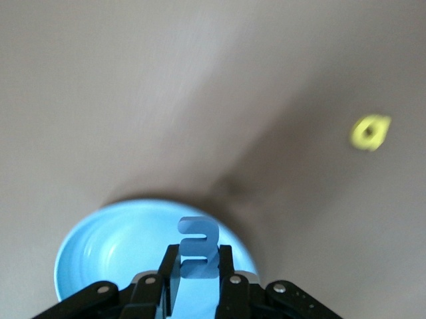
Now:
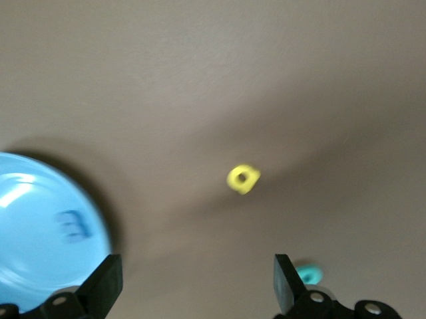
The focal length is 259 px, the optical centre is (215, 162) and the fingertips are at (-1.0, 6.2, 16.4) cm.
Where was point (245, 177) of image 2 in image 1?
[374, 129]
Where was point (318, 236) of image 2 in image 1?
out of view
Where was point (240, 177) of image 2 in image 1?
[368, 132]
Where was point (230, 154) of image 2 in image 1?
[346, 113]
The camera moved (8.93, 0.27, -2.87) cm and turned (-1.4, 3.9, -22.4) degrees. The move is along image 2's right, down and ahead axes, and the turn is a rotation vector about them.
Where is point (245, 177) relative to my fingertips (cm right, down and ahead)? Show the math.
In image 1: (374, 129)
Lens distortion: small
Without the rotation = (374, 129) rotated by (1.4, -3.9, 22.4) degrees = (353, 182)
Parallax in x = 353 - 245 = 108 px
Pixels from centre = 353 - 215 = 138 px
Depth = (focal length · move right - pixels from centre · move ahead) / parallax = (259 · 8.93 - 138 · (-2.87)) / 108 = (2312.87 - (-396.06)) / 108 = 2708.93 / 108 = 25.1 cm
Right of the camera = (x - centre x) · depth / focal length = (245 - 215) · 25.1 / 259 = 2.9 cm
Down from the camera = (y - centre y) · depth / focal length = (177 - 162) · 25.1 / 259 = 1.5 cm
Offset = (right, down, depth) - fingertips = (2.9, 1.5, 25.1) - (-1.0, 6.2, 16.4) = (3.9, -4.7, 8.7) cm
Between the fingers? no
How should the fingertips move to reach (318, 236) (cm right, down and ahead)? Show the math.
In image 1: out of view, so can't triangulate
Depth ≈ 26.2 cm
Right of the camera ≈ 10.6 cm
Down from the camera ≈ 7.5 cm
Offset = (right, down, depth) - fingertips = (10.6, 7.5, 26.2) - (-1.0, 6.2, 16.4) = (11.6, 1.3, 9.8) cm
Between the fingers? no
